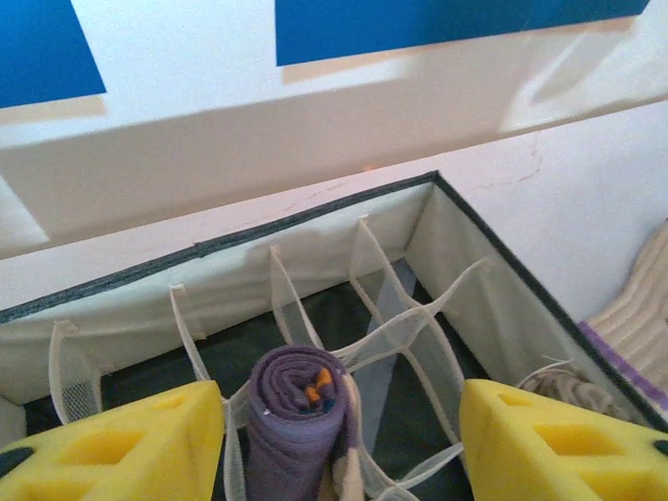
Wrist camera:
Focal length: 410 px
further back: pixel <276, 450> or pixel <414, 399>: Pixel <414, 399>
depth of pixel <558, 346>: 23.5 cm
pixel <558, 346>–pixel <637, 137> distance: 44.5 cm
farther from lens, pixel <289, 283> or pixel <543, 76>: Pixel <543, 76>
